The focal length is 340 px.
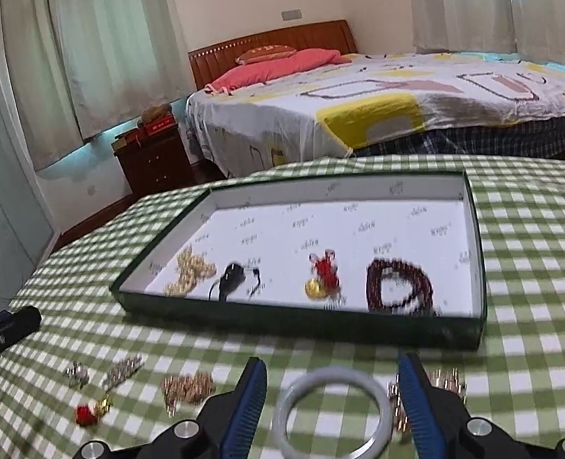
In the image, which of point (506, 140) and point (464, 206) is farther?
point (506, 140)

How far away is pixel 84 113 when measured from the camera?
77.86 inches

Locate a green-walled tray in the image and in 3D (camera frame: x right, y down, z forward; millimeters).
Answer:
(286, 326), at (2, 66, 222)

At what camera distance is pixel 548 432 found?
4.30 inches

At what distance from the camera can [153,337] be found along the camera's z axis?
0.895 feet

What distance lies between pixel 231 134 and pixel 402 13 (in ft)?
5.70

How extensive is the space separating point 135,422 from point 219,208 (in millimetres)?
316

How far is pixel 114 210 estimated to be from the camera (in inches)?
93.48

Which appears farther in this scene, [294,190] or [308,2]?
[308,2]

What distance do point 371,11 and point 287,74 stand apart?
3.326ft

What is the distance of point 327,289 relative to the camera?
0.26m

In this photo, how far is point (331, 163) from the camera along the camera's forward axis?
1.724 ft

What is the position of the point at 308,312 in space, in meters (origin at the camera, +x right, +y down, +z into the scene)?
(0.016, 0.052, 0.203)

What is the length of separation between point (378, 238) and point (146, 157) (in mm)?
2097

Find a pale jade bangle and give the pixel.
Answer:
(332,419)

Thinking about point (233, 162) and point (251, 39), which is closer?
point (233, 162)

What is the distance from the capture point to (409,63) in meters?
1.33

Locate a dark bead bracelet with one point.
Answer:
(400, 288)

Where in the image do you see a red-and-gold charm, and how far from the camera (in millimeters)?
(321, 277), 265 millimeters

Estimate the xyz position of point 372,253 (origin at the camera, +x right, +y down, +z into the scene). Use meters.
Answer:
(0.079, 0.020, 0.286)

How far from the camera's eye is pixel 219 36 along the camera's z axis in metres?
2.27
